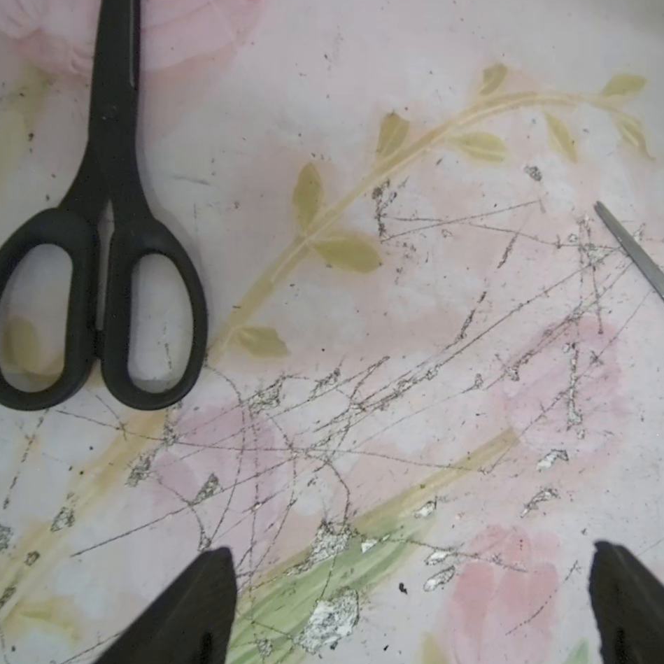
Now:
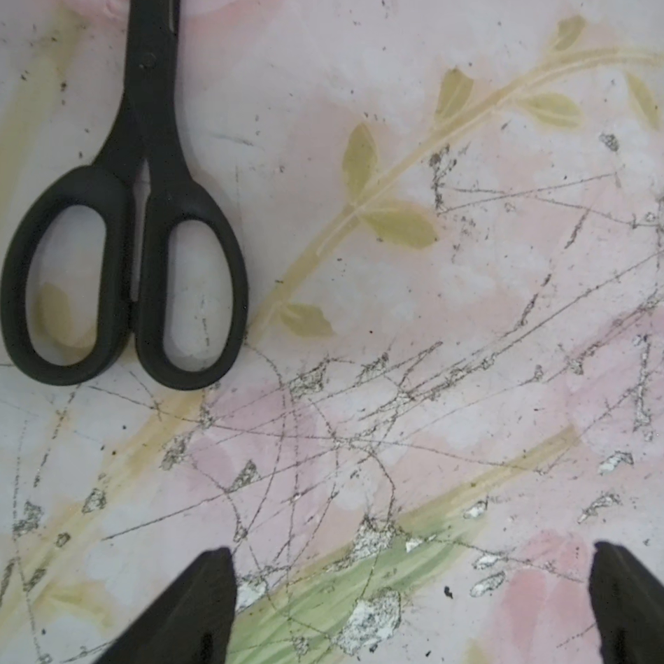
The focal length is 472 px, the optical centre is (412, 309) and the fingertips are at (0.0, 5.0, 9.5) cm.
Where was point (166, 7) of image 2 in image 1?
[127, 64]
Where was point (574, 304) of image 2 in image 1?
[508, 318]
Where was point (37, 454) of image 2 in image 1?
[7, 477]
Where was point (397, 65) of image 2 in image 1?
[340, 110]
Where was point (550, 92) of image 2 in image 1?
[478, 130]
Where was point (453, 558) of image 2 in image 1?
[406, 556]
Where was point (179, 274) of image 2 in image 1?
[142, 303]
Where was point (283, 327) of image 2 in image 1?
[240, 349]
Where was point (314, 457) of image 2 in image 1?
[273, 468]
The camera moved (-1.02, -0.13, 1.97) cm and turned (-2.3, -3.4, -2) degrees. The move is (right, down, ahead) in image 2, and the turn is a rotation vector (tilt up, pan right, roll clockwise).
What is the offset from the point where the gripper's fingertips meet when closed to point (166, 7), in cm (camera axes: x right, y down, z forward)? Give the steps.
Match in image 1: (127, 64)
Lens distortion: small
Corrected for the turn = (127, 64) rotated by (2.3, 3.4, 2) degrees = (167, 39)
Parallax in y = 39 - 7 = 32 px
Pixels from centre = 39 - 309 = -270 px
Depth = (focal length * move down - pixels from centre * move ahead) / parallax = (472 * (-0.13) - (-270) * 1.97) / 32 = (-61.36 - (-531.9)) / 32 = 470.54 / 32 = 14.7 cm
Right of the camera ~ -7.7 cm
Down from the camera ~ -8.8 cm
Offset = (right, down, depth) - fingertips = (-7.7, -8.8, 14.7) - (0.0, 5.0, 9.5) = (-7.7, -13.8, 5.2) cm
Would the fingertips close on that exact spot? no
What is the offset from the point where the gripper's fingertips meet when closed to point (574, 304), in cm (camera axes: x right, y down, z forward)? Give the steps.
Match in image 1: (508, 318)
Lens distortion: small
Corrected for the turn = (508, 318) rotated by (2.3, 3.4, 2) degrees = (537, 303)
Parallax in x = 537 - 574 = -37 px
Pixels from centre = 537 - 412 = 125 px
Depth = (focal length * move right - pixels from centre * move ahead) / parallax = (472 * (-1.02) - 125 * 1.97) / (-37) = (-481.44 - 246.25) / (-37) = -727.69 / (-37) = 19.7 cm
Right of the camera = (x - centre x) * depth / focal length = (574 - 412) * 19.7 / 472 = 6.8 cm
Down from the camera = (y - centre y) * depth / focal length = (304 - 309) * 19.7 / 472 = -0.2 cm
Offset = (right, down, depth) - fingertips = (6.8, -0.2, 19.7) - (0.0, 5.0, 9.5) = (6.8, -5.2, 10.2) cm
Would the fingertips close on that exact spot? no
